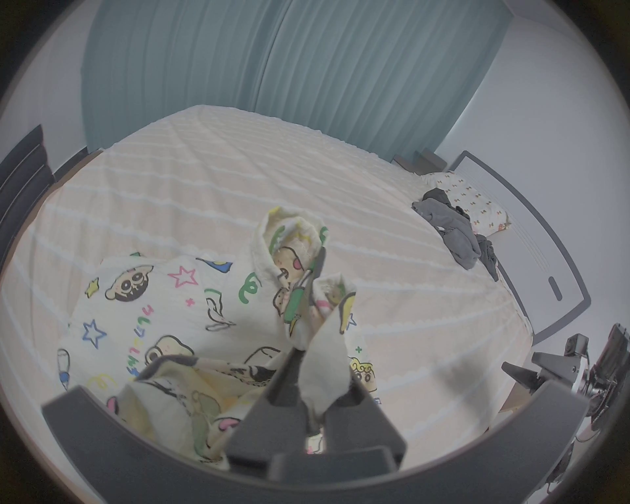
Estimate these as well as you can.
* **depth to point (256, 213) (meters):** 0.287
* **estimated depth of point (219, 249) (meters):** 0.218
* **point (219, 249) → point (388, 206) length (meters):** 0.507
